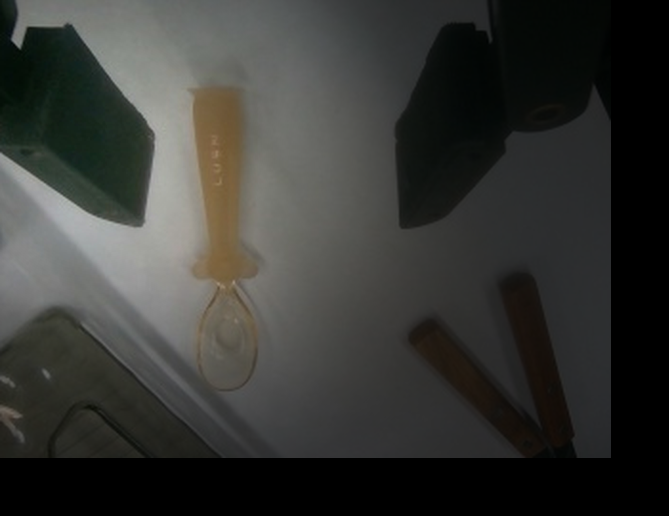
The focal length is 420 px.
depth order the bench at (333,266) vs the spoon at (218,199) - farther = The bench.
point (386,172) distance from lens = 176 mm.
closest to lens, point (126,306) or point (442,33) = Point (442,33).
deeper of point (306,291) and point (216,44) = Point (306,291).
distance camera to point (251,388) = 206 mm.
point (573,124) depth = 173 mm.
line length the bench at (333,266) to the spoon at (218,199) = 60 mm.
